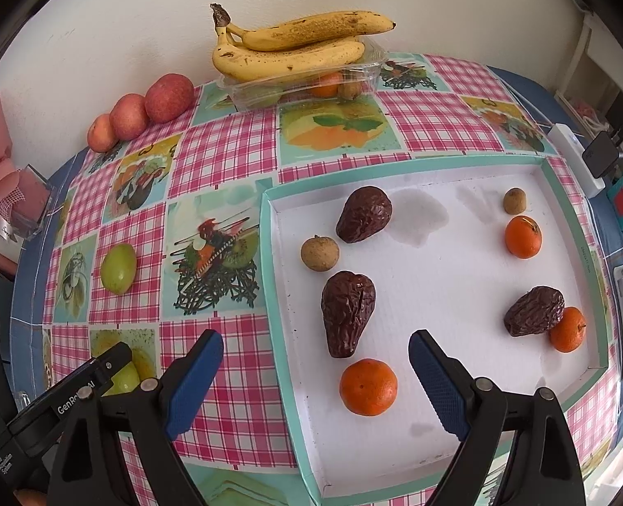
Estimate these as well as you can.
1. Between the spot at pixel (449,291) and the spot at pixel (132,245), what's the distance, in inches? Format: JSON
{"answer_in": 11.9}
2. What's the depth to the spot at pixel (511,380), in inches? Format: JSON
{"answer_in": 5.1}
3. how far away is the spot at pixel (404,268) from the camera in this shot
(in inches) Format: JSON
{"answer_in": 6.9}
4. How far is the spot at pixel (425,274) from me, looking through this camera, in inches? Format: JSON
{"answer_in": 6.7}
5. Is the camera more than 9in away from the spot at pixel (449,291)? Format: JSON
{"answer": false}
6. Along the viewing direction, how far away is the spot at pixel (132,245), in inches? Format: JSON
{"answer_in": 8.7}
